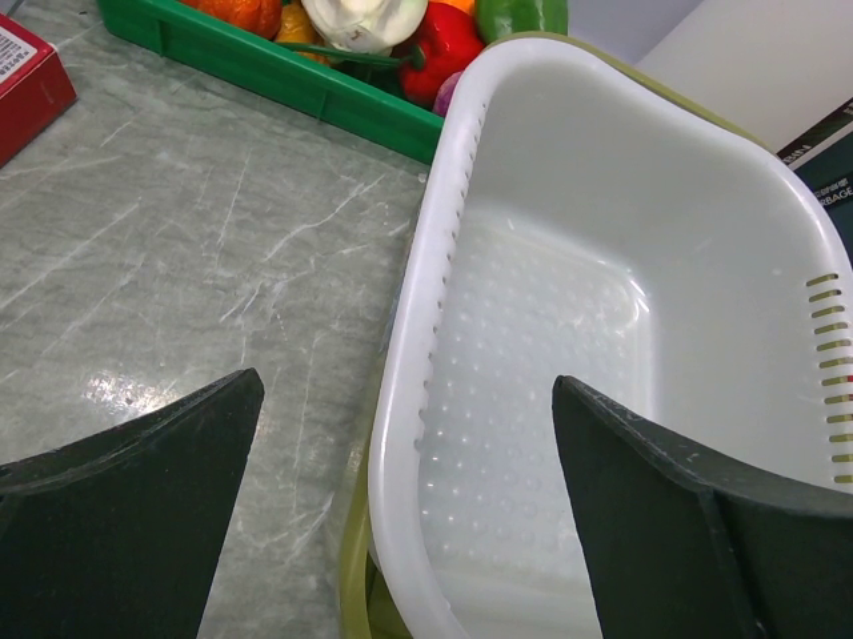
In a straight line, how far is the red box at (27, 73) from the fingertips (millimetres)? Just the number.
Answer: 346
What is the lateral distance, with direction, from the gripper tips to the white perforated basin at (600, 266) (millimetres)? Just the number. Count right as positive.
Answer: 154
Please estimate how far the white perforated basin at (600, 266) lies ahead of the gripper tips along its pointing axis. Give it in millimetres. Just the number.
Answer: 244
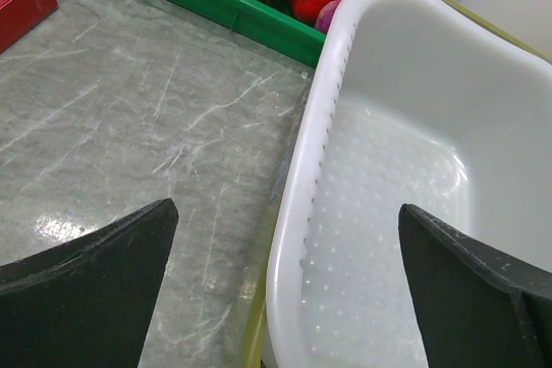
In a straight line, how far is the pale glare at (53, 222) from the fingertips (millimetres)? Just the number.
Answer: 268
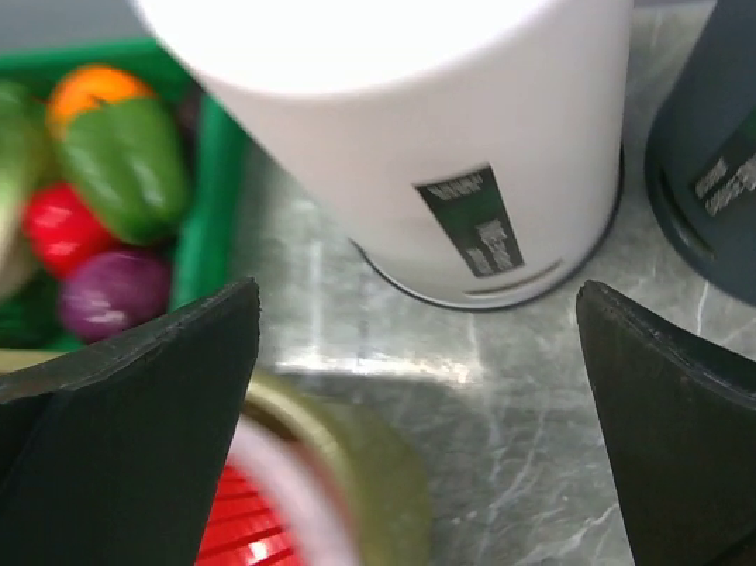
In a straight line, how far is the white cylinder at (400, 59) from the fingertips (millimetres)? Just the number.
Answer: 61
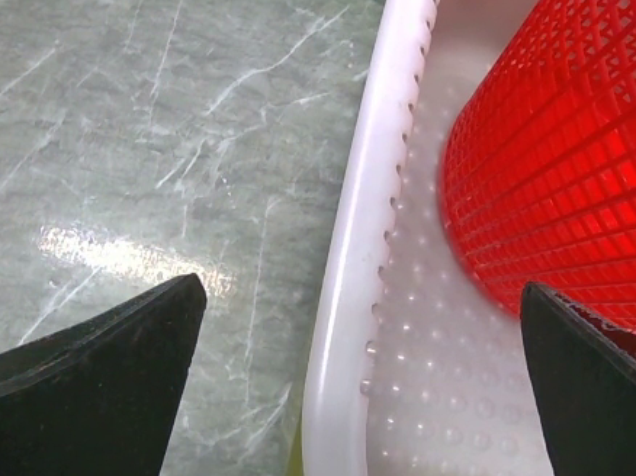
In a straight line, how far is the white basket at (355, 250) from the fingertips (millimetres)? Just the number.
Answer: 29
